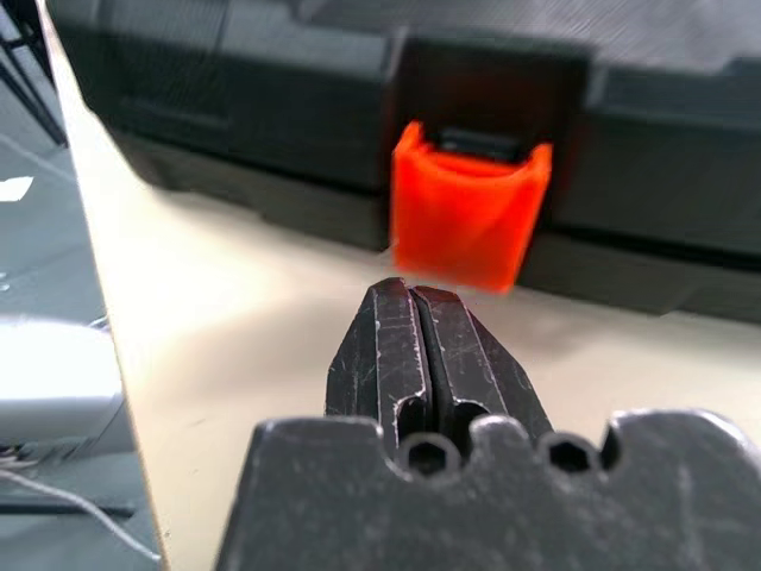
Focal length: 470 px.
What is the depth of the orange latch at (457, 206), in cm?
9.5
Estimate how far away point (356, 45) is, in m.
0.093
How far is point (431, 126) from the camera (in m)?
0.099
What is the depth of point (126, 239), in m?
0.142
